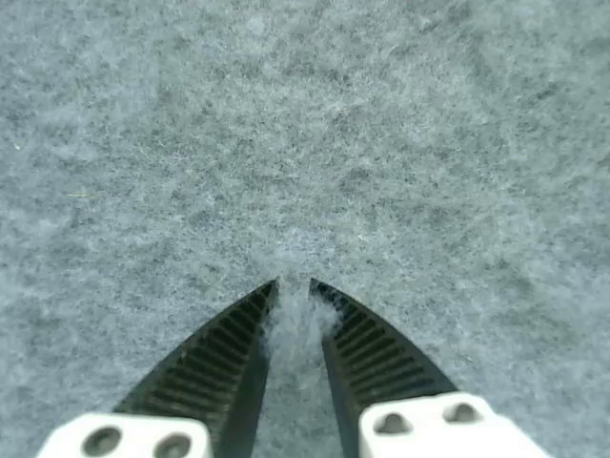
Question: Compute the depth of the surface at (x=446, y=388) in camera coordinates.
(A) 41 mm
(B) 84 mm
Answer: (B) 84 mm

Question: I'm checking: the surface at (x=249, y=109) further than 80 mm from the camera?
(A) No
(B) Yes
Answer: (B) Yes

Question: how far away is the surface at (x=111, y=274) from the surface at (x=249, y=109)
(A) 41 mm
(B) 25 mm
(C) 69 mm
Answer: (C) 69 mm

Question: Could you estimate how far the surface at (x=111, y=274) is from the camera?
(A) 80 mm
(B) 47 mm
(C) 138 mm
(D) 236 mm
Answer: (C) 138 mm

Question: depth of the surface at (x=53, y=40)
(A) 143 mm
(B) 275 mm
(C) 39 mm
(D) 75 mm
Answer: (A) 143 mm

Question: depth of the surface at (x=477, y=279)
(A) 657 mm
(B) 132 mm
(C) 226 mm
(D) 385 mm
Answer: (B) 132 mm

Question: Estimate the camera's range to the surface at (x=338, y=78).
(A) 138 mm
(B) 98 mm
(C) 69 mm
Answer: (A) 138 mm

